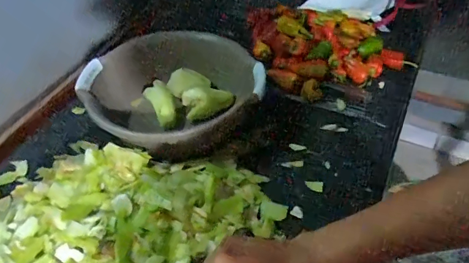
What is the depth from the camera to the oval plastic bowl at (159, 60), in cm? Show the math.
Opposite edges: (75, 91), (265, 91)
Real size across the line of sight ≈ 41.9 cm
Size in the image = 265 − 75 = 190 px
Focal length ≈ 410 px
Depth = focal length × real size ÷ size in the image = 410 × 41.9 ÷ 190 = 90.4 cm
